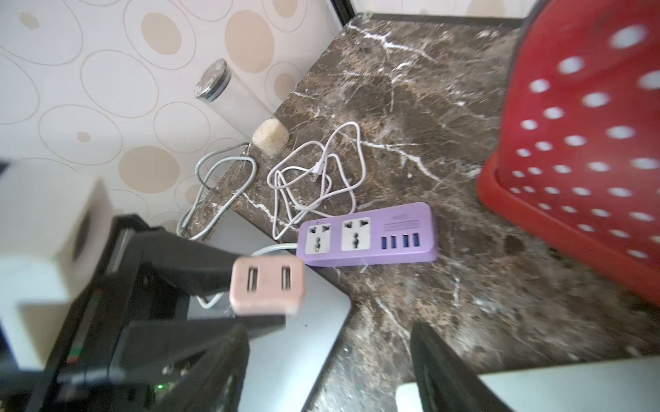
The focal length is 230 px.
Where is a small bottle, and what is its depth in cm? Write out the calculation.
Pixel: (221, 89)
Opposite edges: (218, 113), (245, 86)
Span in the image = √((245 - 218)² + (113 - 86)²) = 38 px
True span ≈ 5.9 cm
Depth = focal length × true span / span in the image = 230 × 5.9 / 38 = 35.7 cm
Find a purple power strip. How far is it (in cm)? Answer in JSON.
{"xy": [390, 235], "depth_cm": 23.4}
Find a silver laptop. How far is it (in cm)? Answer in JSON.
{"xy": [289, 354], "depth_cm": 25.6}
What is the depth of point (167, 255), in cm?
13.6
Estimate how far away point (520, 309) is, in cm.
18.6
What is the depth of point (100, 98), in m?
0.410
